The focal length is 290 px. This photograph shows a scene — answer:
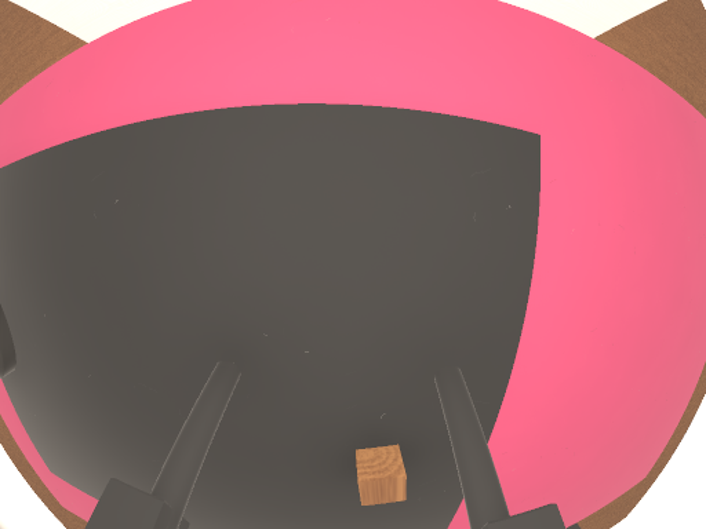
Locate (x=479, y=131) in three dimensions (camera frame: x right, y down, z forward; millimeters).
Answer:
(55, -58, 112)

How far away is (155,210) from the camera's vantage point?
112mm

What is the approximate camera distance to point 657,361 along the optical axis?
15.4 cm

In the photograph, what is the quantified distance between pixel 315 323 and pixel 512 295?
9.4 cm

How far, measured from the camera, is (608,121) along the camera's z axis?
0.375ft

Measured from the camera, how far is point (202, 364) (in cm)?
12.7

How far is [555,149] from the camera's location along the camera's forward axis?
0.117 m

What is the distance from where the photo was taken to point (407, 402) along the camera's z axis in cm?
13.6

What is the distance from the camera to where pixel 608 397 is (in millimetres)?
154

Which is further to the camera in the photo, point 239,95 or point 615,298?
point 615,298

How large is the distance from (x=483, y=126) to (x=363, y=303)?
0.095 meters

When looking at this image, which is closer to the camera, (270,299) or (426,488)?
(270,299)

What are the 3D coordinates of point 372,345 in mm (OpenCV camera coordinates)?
(9, 36, 129)

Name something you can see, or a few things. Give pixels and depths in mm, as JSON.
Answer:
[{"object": "cube", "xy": [381, 475], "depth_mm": 121}]

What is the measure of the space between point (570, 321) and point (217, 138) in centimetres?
20.5

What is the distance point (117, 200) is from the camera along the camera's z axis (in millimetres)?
110

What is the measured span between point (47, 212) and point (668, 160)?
0.425 m

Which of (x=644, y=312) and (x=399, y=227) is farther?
(x=644, y=312)
